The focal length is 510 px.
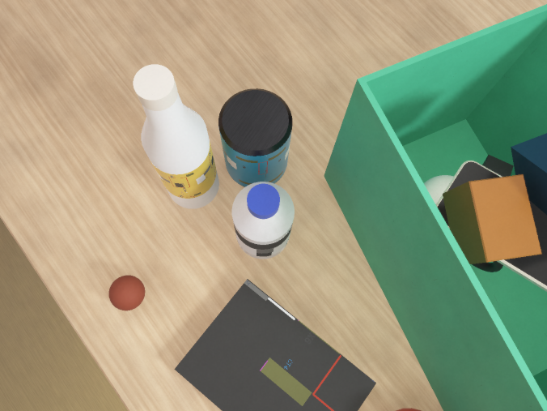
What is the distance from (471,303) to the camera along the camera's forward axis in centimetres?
36.1

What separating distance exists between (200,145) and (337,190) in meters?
0.185

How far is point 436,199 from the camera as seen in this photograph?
1.508 ft

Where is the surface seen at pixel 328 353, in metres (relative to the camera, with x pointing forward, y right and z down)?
(0.526, 0.056, 0.153)

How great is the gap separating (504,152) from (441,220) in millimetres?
273

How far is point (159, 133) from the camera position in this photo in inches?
16.59

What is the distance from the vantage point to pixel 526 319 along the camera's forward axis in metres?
0.555

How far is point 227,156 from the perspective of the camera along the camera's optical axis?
1.737 ft

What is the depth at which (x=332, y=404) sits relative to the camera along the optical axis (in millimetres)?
512

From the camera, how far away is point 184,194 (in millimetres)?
535

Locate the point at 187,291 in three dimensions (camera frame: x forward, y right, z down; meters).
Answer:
(0.558, -0.094, 0.094)

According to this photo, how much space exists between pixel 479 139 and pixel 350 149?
0.232 metres

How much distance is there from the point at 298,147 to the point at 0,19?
0.420 metres

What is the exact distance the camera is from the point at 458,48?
406 mm

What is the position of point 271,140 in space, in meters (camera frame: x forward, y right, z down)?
(0.493, -0.002, -0.063)

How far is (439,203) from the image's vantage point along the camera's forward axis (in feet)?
1.464

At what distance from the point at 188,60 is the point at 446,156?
0.343m
